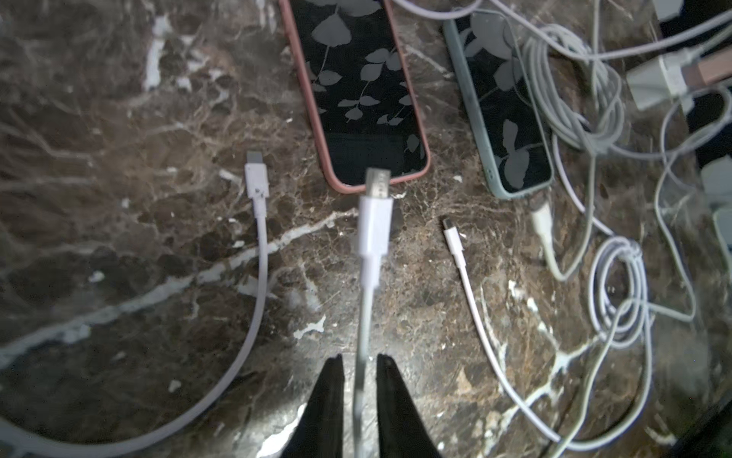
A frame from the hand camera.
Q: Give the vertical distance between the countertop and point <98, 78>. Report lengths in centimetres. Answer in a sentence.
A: Point <98, 78> is 0.0cm above the countertop.
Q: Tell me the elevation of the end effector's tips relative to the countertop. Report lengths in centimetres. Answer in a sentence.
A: The fingertips are 4.7cm off the countertop.
